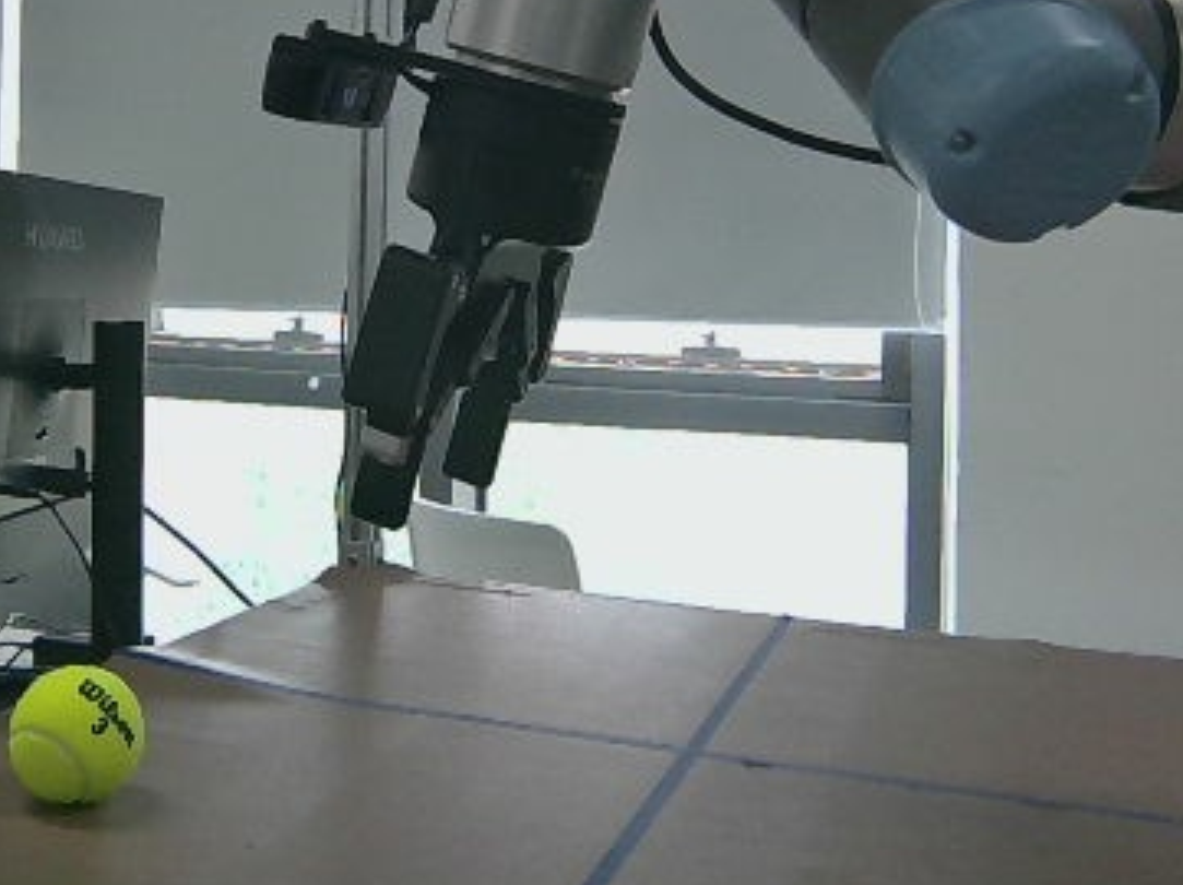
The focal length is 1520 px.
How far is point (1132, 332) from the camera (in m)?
2.217
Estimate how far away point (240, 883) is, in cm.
68.6
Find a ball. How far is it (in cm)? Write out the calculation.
Pixel: (77, 729)
Edge pixels: (11, 735), (145, 735)
Size in pixels = 145 - 11 = 134 px
Real size: about 6.7 cm
Distance from the camera = focal length * real size / size in pixels = 1520 * 6.7 / 134 = 76.0 cm
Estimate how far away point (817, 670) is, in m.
1.084
